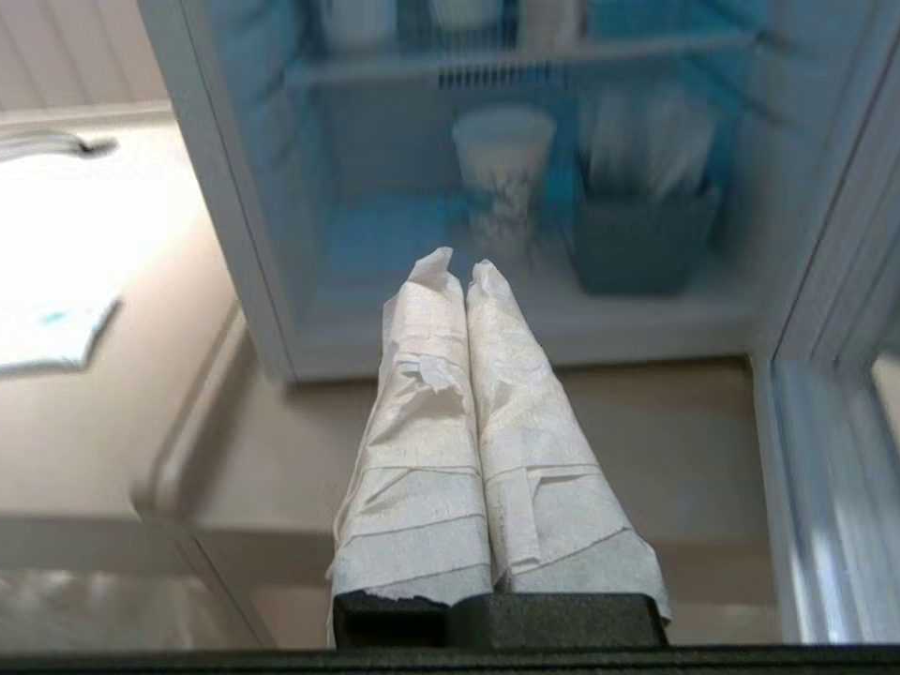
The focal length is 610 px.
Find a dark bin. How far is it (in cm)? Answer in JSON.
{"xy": [640, 240], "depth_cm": 39.3}
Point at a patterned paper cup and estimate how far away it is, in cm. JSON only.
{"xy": [501, 167], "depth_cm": 43.7}
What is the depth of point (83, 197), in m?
0.778
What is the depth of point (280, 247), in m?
0.398
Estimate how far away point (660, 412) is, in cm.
42.1
